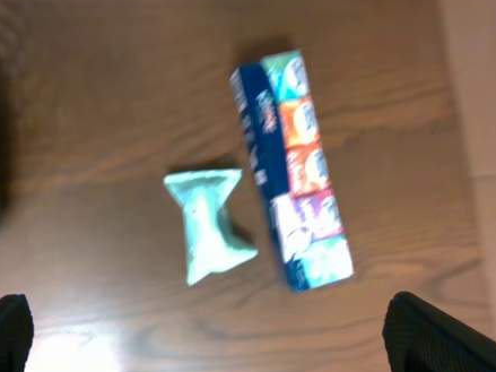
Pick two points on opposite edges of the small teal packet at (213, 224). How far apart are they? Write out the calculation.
Actual size ~ 13.4 cm
Edge pixels: (199, 163), (224, 271)
Size in the image = sqrt((224 - 199)**2 + (271 - 163)**2) = 111 px
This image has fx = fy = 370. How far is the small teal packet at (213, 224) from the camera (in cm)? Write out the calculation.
Depth = focal length * actual size / size in the image = 370 * 13.4 / 111 = 44.7 cm
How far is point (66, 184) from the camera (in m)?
0.43
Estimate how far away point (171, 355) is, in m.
0.44
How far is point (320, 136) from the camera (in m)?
0.48
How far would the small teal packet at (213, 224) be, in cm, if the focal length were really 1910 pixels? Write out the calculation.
Depth = focal length * actual size / size in the image = 1910 * 13.4 / 111 = 230.6 cm
